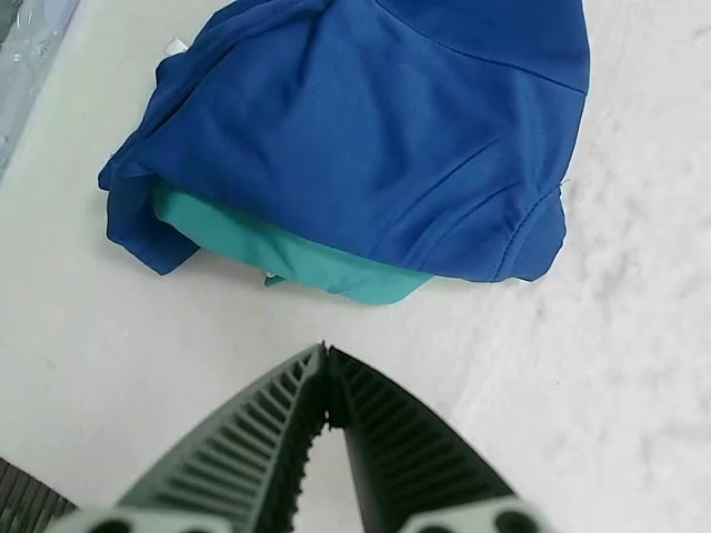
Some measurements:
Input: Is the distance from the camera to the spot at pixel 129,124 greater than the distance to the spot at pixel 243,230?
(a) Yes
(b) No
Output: a
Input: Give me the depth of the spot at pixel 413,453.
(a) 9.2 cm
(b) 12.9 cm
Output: a
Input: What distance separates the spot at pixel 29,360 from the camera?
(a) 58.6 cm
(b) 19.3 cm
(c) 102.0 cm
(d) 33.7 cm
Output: d
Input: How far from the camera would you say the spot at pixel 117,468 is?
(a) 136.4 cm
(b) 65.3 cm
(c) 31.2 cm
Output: c
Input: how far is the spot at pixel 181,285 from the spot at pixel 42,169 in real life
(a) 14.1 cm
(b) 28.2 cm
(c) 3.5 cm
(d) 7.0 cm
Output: a
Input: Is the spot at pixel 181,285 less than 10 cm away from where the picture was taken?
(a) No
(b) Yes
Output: a
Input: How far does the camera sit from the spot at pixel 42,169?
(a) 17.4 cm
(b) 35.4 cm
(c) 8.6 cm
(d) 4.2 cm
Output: b
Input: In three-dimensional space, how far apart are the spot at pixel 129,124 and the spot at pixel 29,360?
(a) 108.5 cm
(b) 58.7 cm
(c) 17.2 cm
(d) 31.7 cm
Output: c
